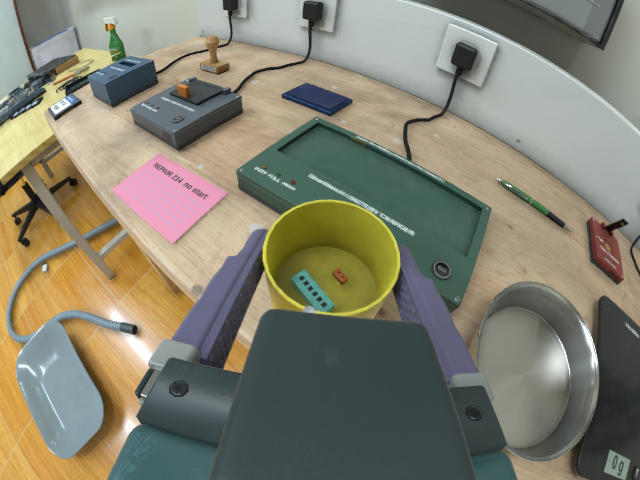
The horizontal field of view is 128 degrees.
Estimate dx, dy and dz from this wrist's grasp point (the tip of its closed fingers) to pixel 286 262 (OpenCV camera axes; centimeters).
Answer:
(-2.8, 0.9, 1.5)

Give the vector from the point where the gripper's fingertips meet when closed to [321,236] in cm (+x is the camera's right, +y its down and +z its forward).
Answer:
(-0.5, -0.8, 1.4)

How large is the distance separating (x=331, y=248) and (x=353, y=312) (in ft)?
0.252

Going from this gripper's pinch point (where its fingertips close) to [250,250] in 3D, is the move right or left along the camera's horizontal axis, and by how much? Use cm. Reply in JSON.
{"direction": "left", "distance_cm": 4.0}

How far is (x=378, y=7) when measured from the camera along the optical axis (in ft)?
1.216

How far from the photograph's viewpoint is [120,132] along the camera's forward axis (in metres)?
0.334

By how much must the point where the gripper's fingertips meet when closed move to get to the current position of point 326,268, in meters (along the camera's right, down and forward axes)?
(-0.002, 0.012, 0.014)

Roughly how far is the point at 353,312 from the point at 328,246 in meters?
0.078

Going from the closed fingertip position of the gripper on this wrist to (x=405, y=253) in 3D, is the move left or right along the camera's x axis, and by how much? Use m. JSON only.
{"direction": "right", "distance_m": 0.041}

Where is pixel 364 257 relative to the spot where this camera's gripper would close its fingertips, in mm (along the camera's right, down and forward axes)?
(22, 5, 13)

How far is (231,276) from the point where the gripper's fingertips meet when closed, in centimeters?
7.0

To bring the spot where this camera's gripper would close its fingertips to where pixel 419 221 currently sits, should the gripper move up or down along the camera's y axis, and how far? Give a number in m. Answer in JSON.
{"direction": "up", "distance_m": 0.023}

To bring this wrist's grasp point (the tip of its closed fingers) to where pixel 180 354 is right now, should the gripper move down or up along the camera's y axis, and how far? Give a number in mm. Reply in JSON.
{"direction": "down", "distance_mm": 26}

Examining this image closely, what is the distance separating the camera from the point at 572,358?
0.178m

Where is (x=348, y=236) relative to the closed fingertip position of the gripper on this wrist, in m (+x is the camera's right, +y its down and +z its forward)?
(0.012, -0.008, 0.010)

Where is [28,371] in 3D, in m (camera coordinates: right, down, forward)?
(-1.327, 0.599, 0.707)

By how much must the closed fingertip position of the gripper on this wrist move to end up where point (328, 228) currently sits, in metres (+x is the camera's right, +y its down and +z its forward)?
(-0.001, -0.013, 0.008)

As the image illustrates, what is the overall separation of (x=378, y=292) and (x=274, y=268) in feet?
0.212

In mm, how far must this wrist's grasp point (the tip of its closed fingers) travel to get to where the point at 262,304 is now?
80

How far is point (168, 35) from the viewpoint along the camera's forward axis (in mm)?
884
